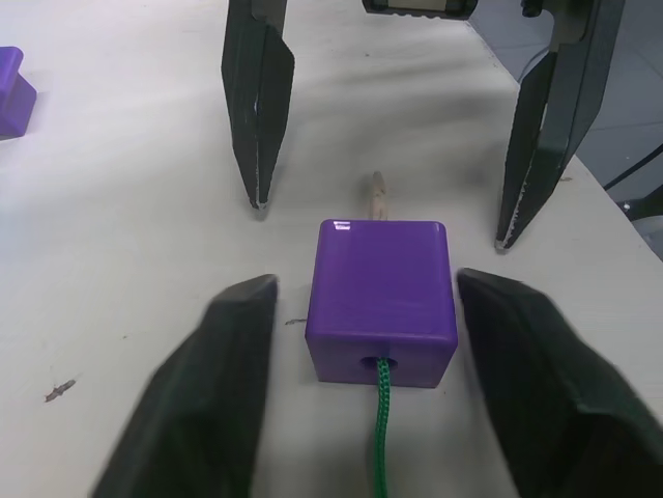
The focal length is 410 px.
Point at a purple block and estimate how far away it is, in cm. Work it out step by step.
Position in the image: (383, 300)
Opposite edges: (308, 302), (453, 305)
Apparent size = √((453 − 308)² + (305 − 302)²) = 145 px
Actual size ≈ 2.9 cm
Distance from the camera = focal length × actual size / apparent size = 410 × 2.9 / 145 = 8.2 cm
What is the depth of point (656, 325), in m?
0.105
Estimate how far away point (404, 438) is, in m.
0.091
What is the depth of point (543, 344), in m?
0.065
